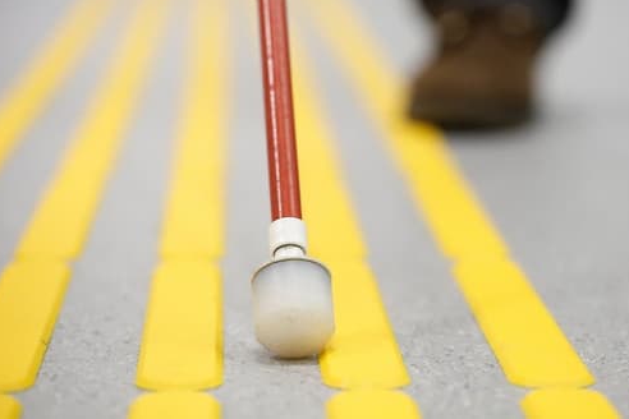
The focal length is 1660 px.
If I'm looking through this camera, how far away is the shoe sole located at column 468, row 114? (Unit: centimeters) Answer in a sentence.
The distance from the camera to the shoe sole located at column 468, row 114 is 122.4 cm.
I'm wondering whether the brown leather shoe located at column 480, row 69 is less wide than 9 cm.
No
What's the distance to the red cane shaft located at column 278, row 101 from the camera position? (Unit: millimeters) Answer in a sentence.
The estimated depth of the red cane shaft located at column 278, row 101 from the camera is 812 mm.
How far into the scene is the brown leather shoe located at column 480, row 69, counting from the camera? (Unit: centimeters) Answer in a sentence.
Looking through the camera, the brown leather shoe located at column 480, row 69 is about 121.5 cm away.
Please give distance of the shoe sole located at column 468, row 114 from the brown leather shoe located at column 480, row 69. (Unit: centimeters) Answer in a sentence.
The segment joining the shoe sole located at column 468, row 114 and the brown leather shoe located at column 480, row 69 has a length of 3.5 cm.
